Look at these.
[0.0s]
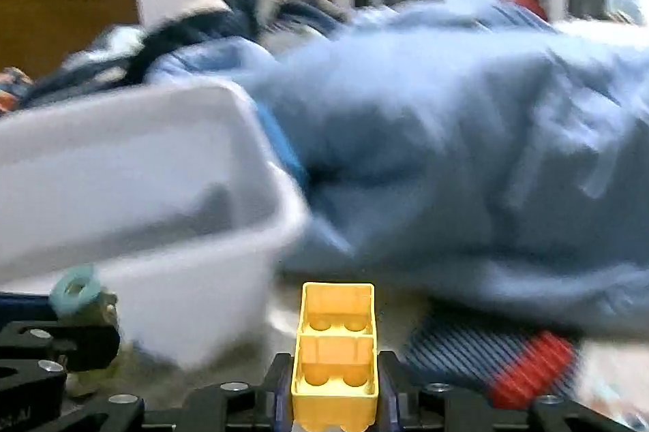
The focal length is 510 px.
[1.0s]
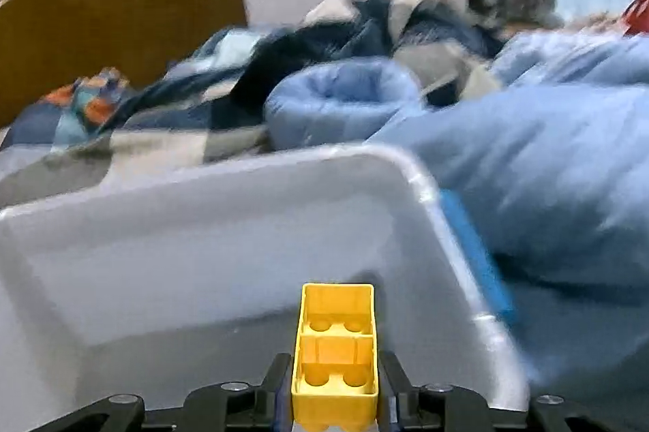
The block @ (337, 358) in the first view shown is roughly 0.02 meters across.
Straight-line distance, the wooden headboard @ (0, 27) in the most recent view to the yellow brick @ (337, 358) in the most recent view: 1.33 meters.
